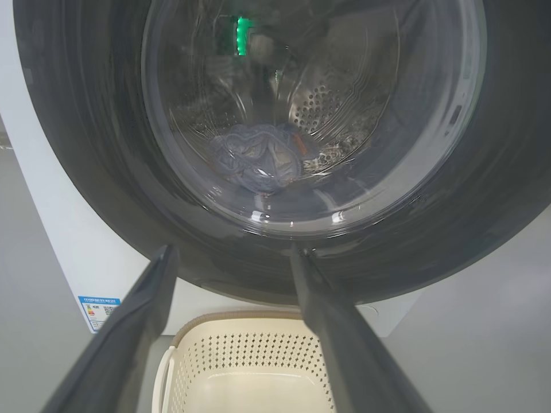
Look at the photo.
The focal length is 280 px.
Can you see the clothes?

yep

